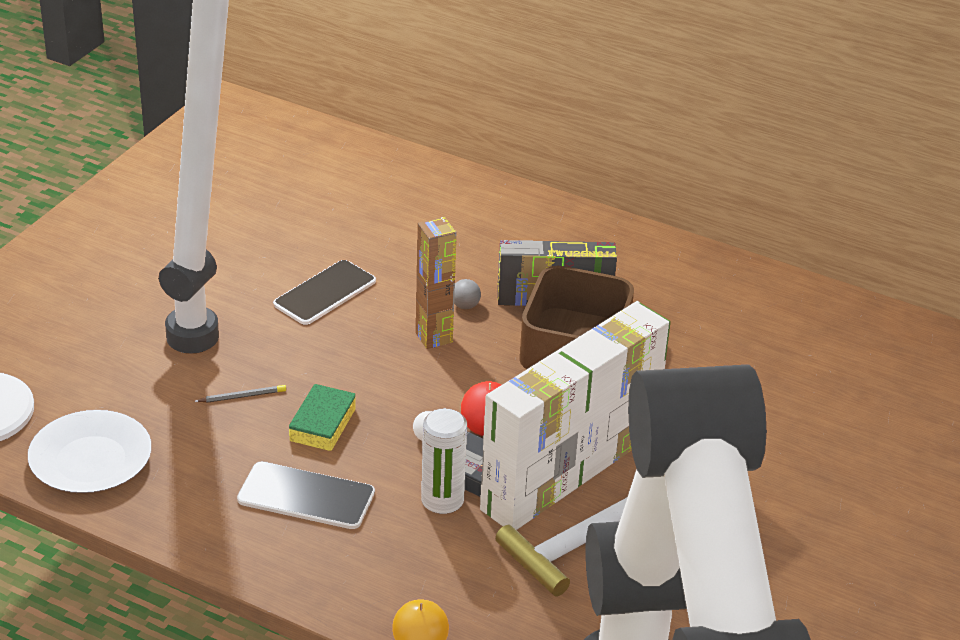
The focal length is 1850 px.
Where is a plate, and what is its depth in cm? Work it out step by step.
Location: (89, 451)
Edges: (28, 451), (150, 451)
Apparent size = 150 - 28 = 122 px
True size: about 15.3 cm
Depth = focal length * true size / apparent size = 1850 * 15.3 / 122 = 232.0 cm
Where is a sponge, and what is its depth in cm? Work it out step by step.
Location: (322, 417)
Edges: (301, 405), (343, 429)
Apparent size = sqrt((343 - 301)^2 + (429 - 405)^2) = 48 px
True size: about 6.4 cm
Depth = focal length * true size / apparent size = 1850 * 6.4 / 48 = 246.7 cm
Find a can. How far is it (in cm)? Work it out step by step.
Location: (443, 461)
Edges: (422, 460), (464, 462)
Apparent size = sqrt((464 - 422)^2 + (462 - 460)^2) = 42 px
True size: about 5.1 cm
Depth = focal length * true size / apparent size = 1850 * 5.1 / 42 = 224.6 cm
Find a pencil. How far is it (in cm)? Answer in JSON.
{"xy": [243, 394], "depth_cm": 245.6}
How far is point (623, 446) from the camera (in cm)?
238.4
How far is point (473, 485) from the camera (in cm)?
232.2
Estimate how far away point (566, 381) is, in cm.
221.7
